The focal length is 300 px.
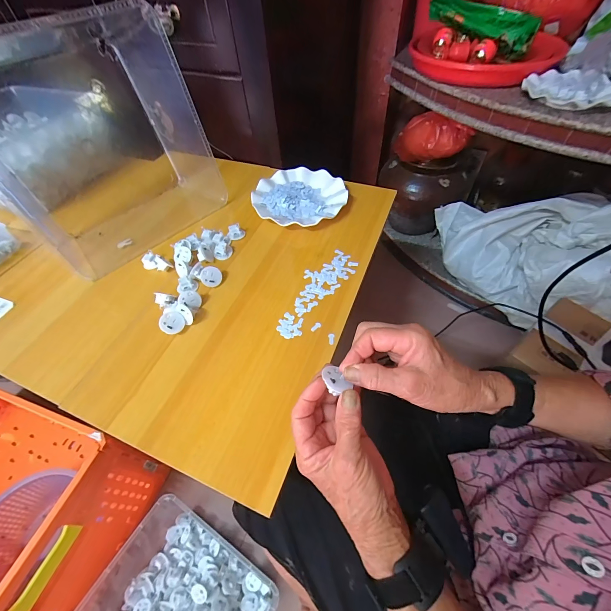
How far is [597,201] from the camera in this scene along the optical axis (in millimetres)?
809

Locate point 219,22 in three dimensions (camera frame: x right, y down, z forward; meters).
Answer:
(-0.151, -0.499, 0.526)

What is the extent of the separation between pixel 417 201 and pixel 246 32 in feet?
2.291

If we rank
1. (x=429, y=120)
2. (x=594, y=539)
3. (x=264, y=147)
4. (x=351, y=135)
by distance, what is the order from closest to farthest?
(x=594, y=539), (x=264, y=147), (x=429, y=120), (x=351, y=135)

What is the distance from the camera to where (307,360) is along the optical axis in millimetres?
402

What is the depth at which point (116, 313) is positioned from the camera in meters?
0.467

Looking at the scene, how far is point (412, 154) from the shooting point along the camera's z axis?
95.4 centimetres

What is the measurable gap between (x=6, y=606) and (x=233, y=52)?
971 mm

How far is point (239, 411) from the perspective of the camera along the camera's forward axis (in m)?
0.364

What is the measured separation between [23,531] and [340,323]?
928 millimetres

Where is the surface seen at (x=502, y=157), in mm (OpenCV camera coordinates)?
(713, -535, 1078)

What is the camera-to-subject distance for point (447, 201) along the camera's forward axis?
3.299 ft

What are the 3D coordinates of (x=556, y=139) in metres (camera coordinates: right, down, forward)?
(0.517, -0.342, 0.614)

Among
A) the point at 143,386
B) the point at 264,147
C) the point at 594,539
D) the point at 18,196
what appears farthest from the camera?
the point at 264,147

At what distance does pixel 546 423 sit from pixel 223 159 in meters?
0.800

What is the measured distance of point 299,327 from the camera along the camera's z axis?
428 millimetres

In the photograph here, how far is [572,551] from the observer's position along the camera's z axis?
0.771ft

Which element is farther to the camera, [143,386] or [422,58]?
[422,58]

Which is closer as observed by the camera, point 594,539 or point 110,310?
point 594,539

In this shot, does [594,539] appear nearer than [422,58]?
Yes

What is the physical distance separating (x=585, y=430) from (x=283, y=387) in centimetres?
31.5

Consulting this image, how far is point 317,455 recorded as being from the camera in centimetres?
27.5

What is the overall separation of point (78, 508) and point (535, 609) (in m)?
0.664
